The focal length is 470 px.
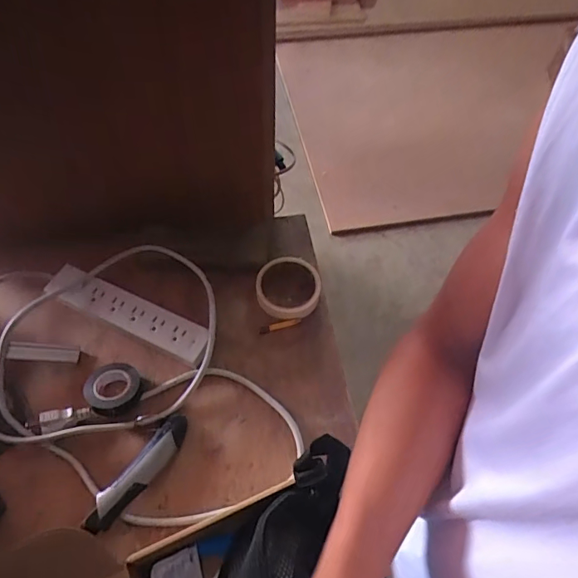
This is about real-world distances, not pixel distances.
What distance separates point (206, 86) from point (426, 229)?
148.5 cm

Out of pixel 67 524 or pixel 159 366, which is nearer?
pixel 67 524

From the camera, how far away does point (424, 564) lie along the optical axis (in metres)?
0.383

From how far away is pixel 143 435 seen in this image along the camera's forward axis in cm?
55.5

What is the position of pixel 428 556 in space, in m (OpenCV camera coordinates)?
(0.112, 0.216, 0.379)

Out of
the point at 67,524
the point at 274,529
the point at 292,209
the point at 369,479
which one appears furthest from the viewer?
the point at 292,209

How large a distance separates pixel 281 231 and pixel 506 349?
45.5cm

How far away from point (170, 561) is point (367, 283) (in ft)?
4.366

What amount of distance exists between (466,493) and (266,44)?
54.3 cm

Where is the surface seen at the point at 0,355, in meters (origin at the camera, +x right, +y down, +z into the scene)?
(-0.349, 0.081, 0.569)

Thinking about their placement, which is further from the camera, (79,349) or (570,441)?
(79,349)

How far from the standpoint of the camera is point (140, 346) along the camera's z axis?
1.985 feet

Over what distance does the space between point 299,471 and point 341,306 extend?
1160 mm

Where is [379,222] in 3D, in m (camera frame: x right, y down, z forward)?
(0.378, -0.275, 1.961)

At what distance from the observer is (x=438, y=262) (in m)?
1.750

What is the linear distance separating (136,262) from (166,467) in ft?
0.955

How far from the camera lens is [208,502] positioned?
20.59 inches

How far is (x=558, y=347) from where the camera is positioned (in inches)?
9.76

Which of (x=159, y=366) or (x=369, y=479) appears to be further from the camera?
(x=159, y=366)

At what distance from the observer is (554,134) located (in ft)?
0.811

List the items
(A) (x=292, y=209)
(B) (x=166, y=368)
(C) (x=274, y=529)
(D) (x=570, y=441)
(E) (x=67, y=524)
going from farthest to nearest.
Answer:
(A) (x=292, y=209)
(B) (x=166, y=368)
(E) (x=67, y=524)
(C) (x=274, y=529)
(D) (x=570, y=441)

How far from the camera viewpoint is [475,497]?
1.084ft

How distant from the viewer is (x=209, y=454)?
55.3cm
